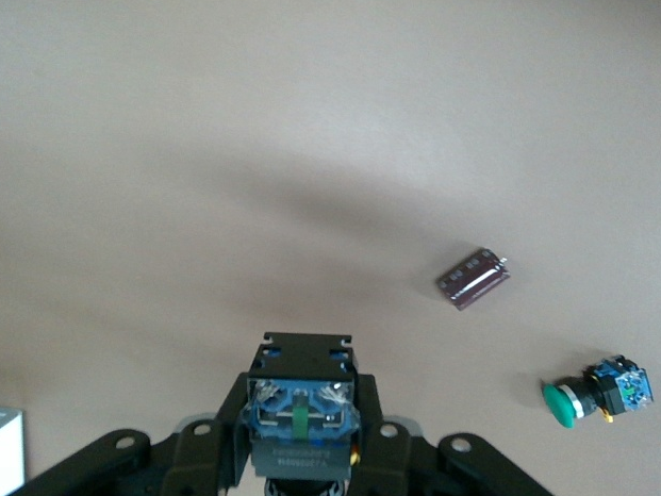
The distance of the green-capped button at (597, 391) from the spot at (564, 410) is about 3 cm.
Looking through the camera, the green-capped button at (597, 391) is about 35 cm away.
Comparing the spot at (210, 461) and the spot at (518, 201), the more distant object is the spot at (518, 201).
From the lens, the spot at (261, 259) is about 37 cm away.
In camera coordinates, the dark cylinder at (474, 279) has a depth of 33 cm.
